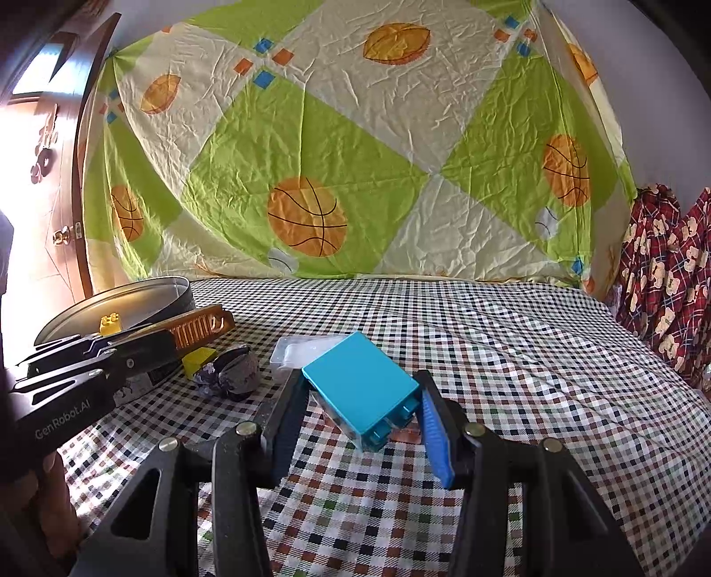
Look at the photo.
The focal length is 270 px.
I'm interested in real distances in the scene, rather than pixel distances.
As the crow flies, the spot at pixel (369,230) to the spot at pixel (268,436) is 0.46 metres.
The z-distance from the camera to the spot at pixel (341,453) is 0.16 metres.
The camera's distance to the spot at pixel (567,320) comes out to 0.35 metres.
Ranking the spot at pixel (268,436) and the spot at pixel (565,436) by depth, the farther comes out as the spot at pixel (565,436).
